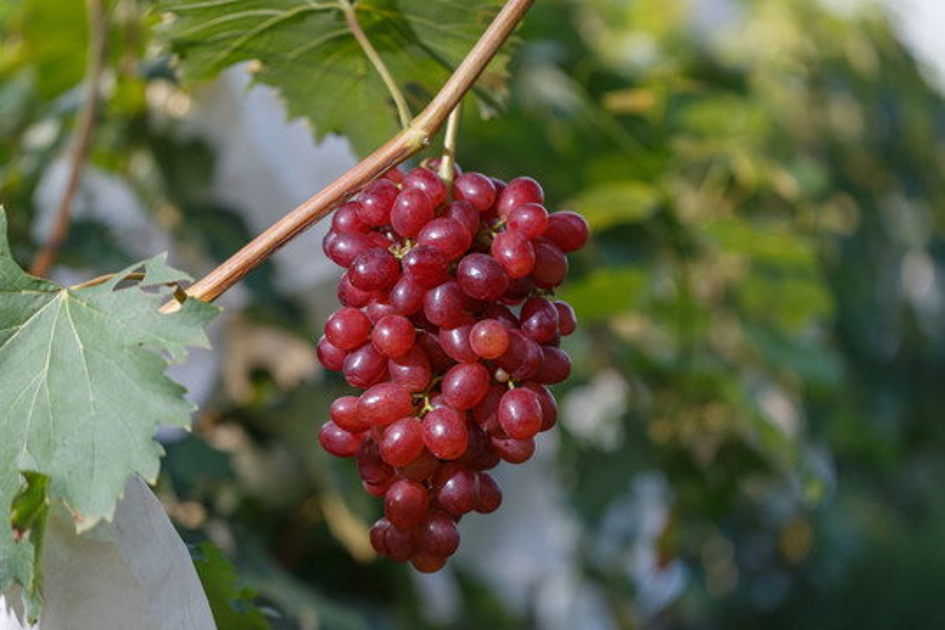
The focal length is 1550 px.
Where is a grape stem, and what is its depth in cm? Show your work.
Location: (450, 147)
Opposite edges: (450, 195), (461, 100)
Apparent size = √((461 - 450)² + (195 - 100)²) = 96 px
Real size ≈ 4.4 cm
Distance = focal length · real size / apparent size = 1550 · 4.4 / 96 = 71.0 cm
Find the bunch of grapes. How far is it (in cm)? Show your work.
Location: (445, 343)
Opposite edges: (417, 567), (466, 175)
Apparent size = √((466 - 417)² + (567 - 175)²) = 395 px
Real size ≈ 17.8 cm
Distance = focal length · real size / apparent size = 1550 · 17.8 / 395 = 69.8 cm
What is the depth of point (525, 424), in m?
0.67
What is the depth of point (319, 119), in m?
0.91
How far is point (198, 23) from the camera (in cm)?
85.1
